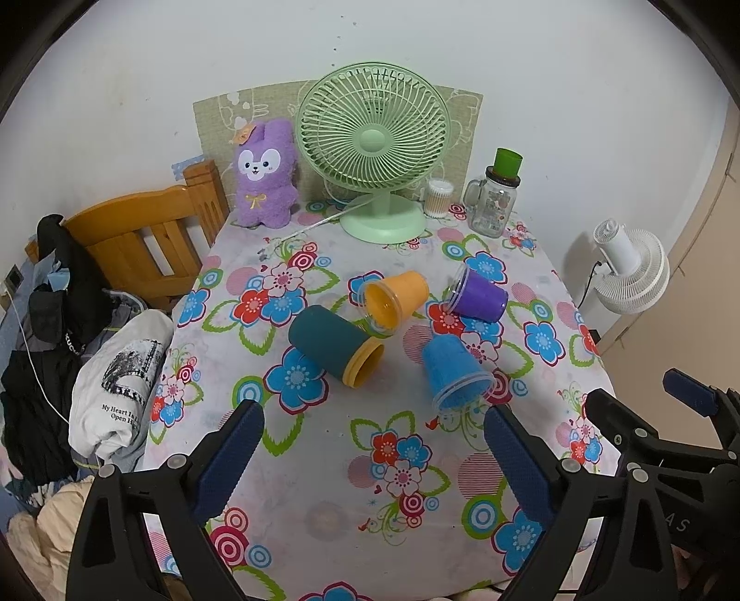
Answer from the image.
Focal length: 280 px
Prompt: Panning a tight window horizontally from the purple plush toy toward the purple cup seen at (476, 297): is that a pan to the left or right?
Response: right

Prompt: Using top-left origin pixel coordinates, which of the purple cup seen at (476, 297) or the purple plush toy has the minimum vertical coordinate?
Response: the purple plush toy

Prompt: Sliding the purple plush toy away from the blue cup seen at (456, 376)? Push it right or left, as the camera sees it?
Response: left

